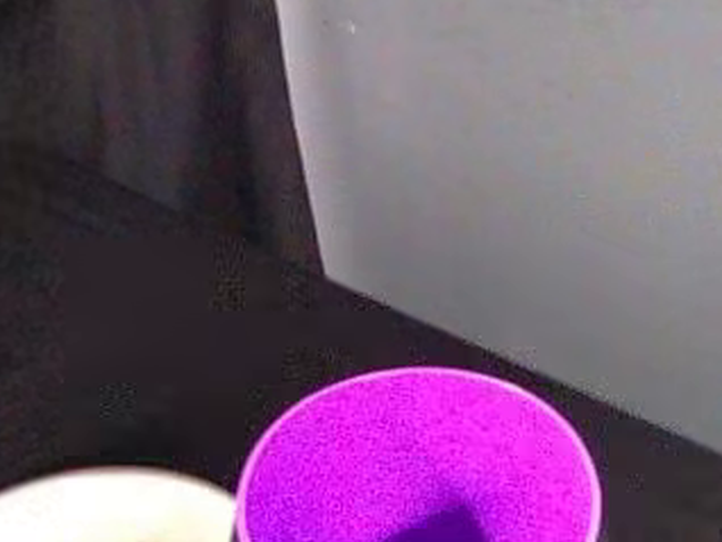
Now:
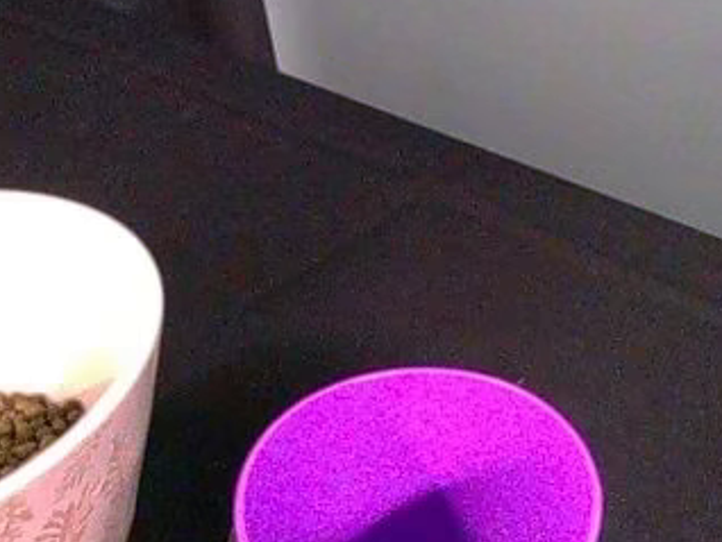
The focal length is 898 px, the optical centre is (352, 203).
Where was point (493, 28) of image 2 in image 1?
[524, 210]
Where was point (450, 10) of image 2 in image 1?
[482, 192]
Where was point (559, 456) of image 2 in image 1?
on the gripper
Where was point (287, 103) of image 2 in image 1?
[349, 320]
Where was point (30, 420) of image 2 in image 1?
out of view
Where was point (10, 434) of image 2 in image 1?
out of view
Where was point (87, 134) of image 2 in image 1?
[170, 354]
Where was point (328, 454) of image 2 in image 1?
moved
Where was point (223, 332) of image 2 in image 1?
out of view
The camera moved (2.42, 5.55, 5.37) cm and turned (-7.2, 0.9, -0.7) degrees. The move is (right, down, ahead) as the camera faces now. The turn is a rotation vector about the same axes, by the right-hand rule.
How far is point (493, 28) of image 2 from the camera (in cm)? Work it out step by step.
Match in image 1: (524, 210)
Lens distortion: small
With the camera's turn undone = (524, 210) rotated by (7.2, -0.9, 0.7) degrees = (511, 99)
Disparity in y = 99 - 28 = 71 px
Pixels from centre = 99 - 203 = -104 px
Depth = (focal length * move down - pixels from centre * move ahead) / disparity = (898 * 5.55 - (-104) * 5.37) / 71 = (4983.9 - (-558.48)) / 71 = 5542.38 / 71 = 78.1 cm
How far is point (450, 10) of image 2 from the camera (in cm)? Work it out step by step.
Match in image 1: (482, 192)
Lens distortion: small
With the camera's turn undone = (482, 192) rotated by (7.2, -0.9, 0.7) degrees = (470, 80)
Disparity in y = 80 - 10 = 70 px
Pixels from centre = 80 - 203 = -123 px
Depth = (focal length * move down - pixels from centre * move ahead) / disparity = (898 * 5.55 - (-123) * 5.37) / 70 = (4983.9 - (-660.51)) / 70 = 5644.41 / 70 = 80.6 cm
